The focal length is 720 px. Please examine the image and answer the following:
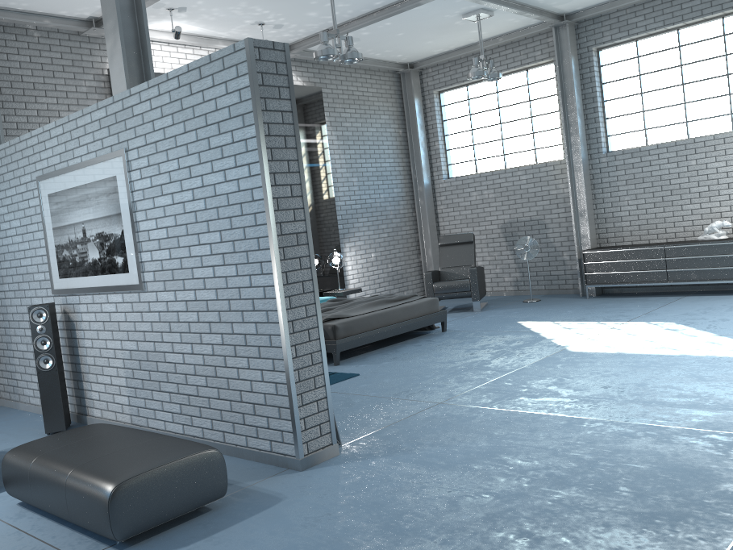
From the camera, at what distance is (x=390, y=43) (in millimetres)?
10461

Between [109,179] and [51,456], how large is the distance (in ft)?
7.15

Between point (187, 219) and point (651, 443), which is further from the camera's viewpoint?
point (187, 219)

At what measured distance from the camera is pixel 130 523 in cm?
332

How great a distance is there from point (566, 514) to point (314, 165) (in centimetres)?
783

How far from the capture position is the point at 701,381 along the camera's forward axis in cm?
513

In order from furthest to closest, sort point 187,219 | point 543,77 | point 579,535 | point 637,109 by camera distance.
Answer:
1. point 543,77
2. point 637,109
3. point 187,219
4. point 579,535

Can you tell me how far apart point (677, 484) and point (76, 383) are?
470cm

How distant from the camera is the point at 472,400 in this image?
17.4ft

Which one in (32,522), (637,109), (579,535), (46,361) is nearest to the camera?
(579,535)

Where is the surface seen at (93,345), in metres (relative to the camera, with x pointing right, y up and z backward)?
(-2.19, -0.57, -5.70)

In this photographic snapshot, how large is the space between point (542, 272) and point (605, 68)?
3.13m

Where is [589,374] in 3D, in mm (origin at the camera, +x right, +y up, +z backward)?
(1754, -784, -5693)

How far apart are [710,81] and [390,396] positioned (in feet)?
21.6

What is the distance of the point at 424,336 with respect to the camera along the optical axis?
8.45 meters

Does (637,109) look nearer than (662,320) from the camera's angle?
No

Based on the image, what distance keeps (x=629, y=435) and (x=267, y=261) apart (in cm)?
231

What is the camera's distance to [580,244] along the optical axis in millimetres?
10395

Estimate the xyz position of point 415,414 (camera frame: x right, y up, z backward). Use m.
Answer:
(0.35, -0.99, -5.09)

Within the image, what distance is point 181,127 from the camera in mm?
4531

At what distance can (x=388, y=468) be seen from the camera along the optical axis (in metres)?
4.03

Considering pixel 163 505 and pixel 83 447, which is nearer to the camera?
pixel 163 505

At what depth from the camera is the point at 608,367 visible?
5.86 meters
